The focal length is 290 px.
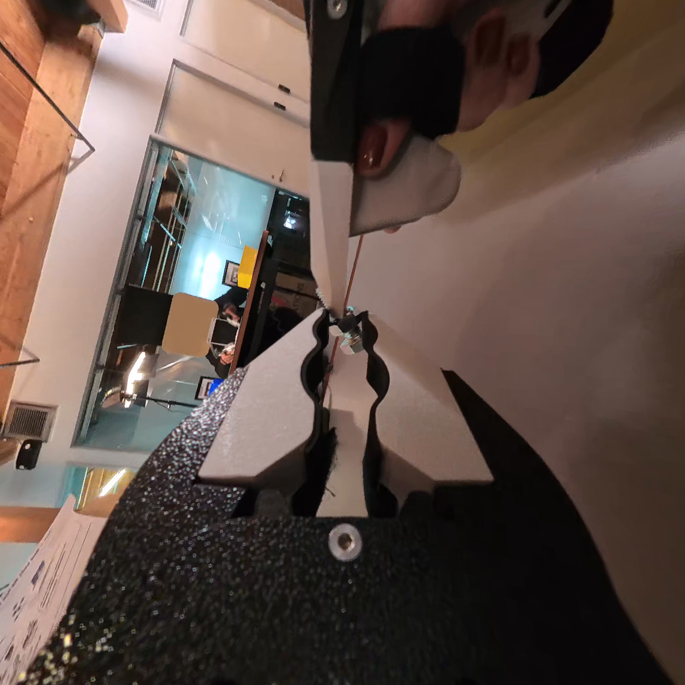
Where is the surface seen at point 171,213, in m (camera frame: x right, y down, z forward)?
(-2.115, -1.595, 3.553)

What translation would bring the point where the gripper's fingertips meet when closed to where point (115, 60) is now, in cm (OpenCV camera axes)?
(-254.8, -315.4, 307.7)

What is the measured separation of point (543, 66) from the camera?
0.116m

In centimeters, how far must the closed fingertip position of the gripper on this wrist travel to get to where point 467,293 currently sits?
14.1

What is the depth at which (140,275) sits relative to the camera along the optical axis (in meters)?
3.490

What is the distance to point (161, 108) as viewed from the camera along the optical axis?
3384 mm

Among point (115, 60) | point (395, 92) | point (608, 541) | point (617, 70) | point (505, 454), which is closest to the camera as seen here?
point (505, 454)

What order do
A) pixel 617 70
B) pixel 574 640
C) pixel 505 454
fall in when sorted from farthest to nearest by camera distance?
pixel 617 70
pixel 505 454
pixel 574 640

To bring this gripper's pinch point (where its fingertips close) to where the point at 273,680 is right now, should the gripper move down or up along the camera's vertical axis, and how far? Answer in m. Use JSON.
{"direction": "down", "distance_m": 0.058}

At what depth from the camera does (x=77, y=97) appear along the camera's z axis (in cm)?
307.6

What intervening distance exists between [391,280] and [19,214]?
445.2 cm

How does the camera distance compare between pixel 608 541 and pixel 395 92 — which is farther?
pixel 608 541

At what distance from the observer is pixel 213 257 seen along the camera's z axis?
145.41 inches

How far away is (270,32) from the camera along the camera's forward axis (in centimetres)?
371.8

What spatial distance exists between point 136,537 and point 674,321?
193 millimetres

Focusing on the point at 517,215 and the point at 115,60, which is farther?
the point at 115,60

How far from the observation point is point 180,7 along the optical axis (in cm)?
337.9

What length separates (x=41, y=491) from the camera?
3187 millimetres

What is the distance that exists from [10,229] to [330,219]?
4.581 meters

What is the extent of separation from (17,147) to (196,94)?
1.945 meters

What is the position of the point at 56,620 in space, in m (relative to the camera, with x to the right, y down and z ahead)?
(-0.453, 0.441, 0.455)

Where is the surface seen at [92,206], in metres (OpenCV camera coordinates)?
(-2.813, -1.526, 3.231)

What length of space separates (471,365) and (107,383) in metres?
4.451

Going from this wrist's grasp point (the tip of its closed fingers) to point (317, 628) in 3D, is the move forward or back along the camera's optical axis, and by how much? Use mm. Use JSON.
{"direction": "back", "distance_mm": 111}

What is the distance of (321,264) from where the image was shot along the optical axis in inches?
4.94

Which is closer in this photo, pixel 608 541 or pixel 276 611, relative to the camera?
pixel 276 611

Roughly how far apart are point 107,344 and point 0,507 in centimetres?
175.1
